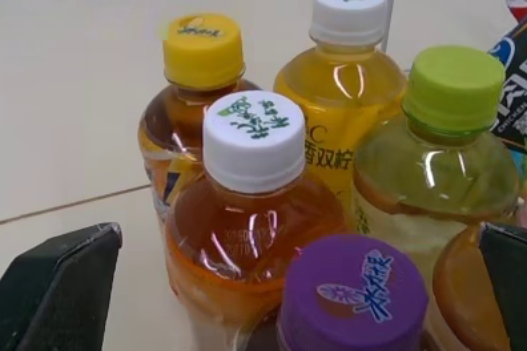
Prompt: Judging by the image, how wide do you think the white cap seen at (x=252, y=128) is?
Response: approx. 2.8 cm

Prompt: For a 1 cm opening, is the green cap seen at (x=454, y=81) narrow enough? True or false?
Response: false

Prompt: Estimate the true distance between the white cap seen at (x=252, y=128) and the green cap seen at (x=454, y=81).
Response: approx. 6.6 cm

